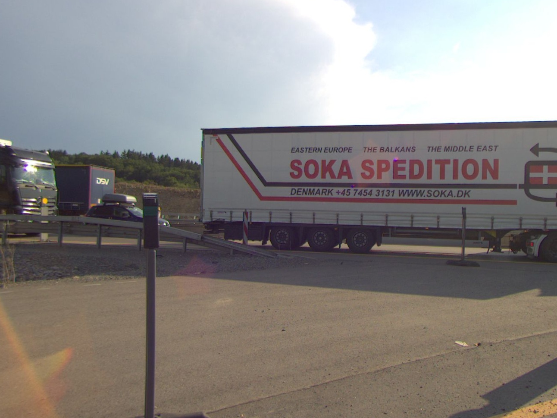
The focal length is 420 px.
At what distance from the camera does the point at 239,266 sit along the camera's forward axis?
30.2 ft

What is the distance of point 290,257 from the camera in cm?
1088

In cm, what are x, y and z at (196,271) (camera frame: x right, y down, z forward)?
(-161, 119, 852)

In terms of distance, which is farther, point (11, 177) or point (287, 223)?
point (11, 177)

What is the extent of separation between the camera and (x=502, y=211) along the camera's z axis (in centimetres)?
1239

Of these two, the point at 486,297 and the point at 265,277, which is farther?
the point at 265,277

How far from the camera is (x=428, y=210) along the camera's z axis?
12957 mm

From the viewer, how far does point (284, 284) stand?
749 cm

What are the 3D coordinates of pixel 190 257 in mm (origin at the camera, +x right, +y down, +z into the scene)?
(-2142, 1152, 10581)

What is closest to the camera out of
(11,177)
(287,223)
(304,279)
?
(304,279)

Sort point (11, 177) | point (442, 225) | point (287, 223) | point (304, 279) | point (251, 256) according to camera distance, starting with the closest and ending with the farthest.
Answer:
point (304, 279), point (251, 256), point (442, 225), point (287, 223), point (11, 177)

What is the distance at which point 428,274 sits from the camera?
8746mm

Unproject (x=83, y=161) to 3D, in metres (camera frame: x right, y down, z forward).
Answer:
(-12.55, -2.91, 28.30)

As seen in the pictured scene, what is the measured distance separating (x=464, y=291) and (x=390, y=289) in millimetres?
1280

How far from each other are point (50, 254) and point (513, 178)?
1287cm

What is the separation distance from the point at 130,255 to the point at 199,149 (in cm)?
528

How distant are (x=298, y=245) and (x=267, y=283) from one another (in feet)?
22.7

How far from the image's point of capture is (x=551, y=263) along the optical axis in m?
10.9

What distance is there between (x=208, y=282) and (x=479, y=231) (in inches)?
368

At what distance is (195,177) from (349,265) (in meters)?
7.36

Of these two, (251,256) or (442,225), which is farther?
(442,225)

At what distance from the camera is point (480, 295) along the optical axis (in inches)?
268

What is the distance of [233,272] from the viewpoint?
8.48 meters
